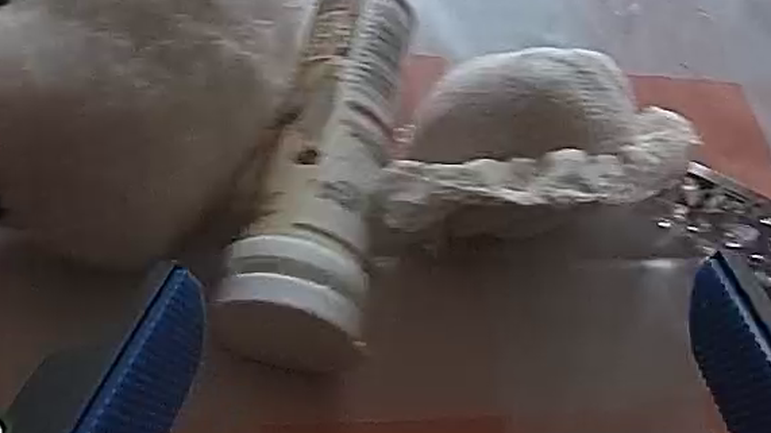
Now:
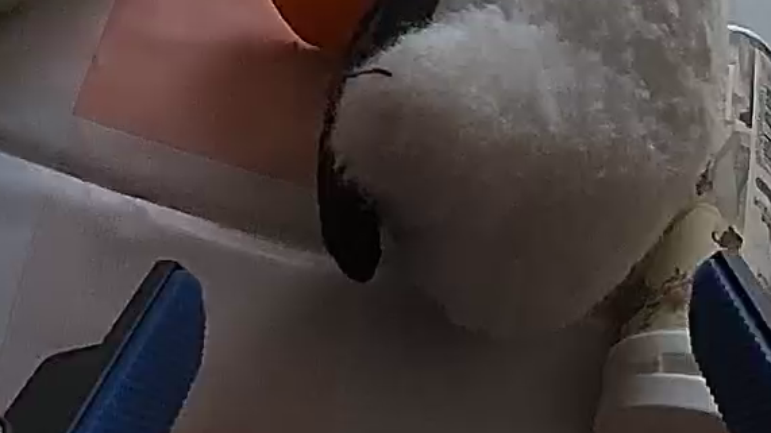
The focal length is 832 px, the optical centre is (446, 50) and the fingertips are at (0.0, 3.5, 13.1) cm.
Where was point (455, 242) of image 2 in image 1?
[4, 181]
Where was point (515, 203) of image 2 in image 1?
[23, 145]
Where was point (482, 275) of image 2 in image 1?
[41, 211]
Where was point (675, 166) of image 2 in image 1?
[181, 96]
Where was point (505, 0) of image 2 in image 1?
out of view
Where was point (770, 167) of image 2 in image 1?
[379, 92]
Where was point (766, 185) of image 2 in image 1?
[365, 107]
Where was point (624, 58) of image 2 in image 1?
[102, 19]
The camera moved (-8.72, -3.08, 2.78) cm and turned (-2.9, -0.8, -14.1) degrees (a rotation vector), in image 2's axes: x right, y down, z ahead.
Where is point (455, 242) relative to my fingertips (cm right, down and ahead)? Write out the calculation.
Match in image 1: (4, 181)
Lens distortion: too large to triangulate
Depth ≈ 11.8 cm
Right of the camera = (x - centre x) · depth / focal length = (455 - 446) · 11.8 / 832 = 0.1 cm
Down from the camera = (y - centre y) · depth / focal length = (242 - 50) · 11.8 / 832 = 2.7 cm
Offset = (right, down, depth) - fingertips = (0.1, 2.7, 11.8) - (0.0, 3.5, 13.1) = (0.1, -0.8, -1.3) cm
Is that point where the fingertips would close? maybe
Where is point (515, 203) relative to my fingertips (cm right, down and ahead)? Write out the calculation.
Match in image 1: (23, 145)
Lens distortion: too large to triangulate
Depth ≈ 11.5 cm
Right of the camera = (x - centre x) · depth / focal length = (515 - 446) · 11.5 / 832 = 1.0 cm
Down from the camera = (y - centre y) · depth / focal length = (203 - 50) · 11.5 / 832 = 2.1 cm
Offset = (right, down, depth) - fingertips = (1.0, 2.1, 11.5) - (0.0, 3.5, 13.1) = (1.0, -1.4, -1.6) cm
Is that point where the fingertips would close? maybe
